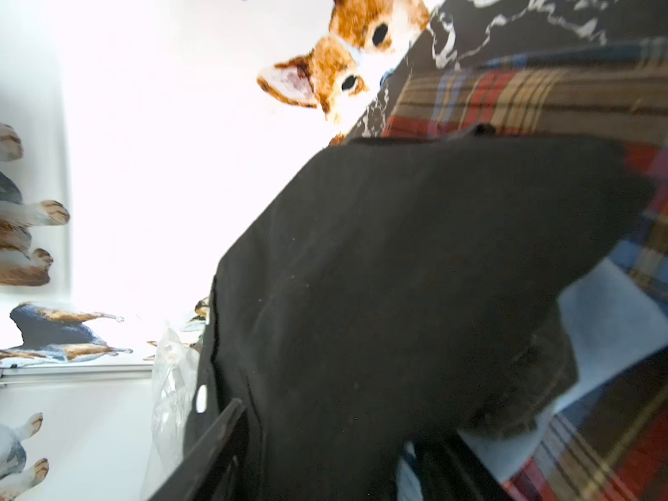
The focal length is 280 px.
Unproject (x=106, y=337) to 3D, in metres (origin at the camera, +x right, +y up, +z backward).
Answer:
(-0.540, -0.194, -0.656)

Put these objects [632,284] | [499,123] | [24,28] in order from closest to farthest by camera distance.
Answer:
[632,284]
[499,123]
[24,28]

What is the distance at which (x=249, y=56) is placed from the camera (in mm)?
263

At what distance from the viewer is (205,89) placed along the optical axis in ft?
0.911

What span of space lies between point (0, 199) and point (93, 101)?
19.3 centimetres

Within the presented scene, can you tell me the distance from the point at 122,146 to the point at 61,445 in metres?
0.794

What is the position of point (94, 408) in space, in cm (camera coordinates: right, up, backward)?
(-64.3, -39.7, -74.0)

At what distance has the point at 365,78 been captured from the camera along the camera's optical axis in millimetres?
297

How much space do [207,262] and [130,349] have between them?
0.448 meters

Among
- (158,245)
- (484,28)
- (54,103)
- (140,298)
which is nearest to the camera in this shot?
(484,28)

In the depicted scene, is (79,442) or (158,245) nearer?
(158,245)

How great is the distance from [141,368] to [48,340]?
0.264m

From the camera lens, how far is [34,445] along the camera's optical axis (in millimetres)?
648

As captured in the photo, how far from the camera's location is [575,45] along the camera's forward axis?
145 millimetres

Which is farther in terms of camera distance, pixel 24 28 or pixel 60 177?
pixel 60 177

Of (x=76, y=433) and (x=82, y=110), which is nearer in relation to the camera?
(x=82, y=110)

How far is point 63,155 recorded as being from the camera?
302mm

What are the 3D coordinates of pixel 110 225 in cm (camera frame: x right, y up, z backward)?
(-31.4, 3.2, -39.2)

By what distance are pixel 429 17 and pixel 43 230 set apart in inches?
20.71

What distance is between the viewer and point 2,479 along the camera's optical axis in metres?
0.598

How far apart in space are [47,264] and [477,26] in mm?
615

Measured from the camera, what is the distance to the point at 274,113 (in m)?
0.310

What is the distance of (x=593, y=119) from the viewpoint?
3.80 inches
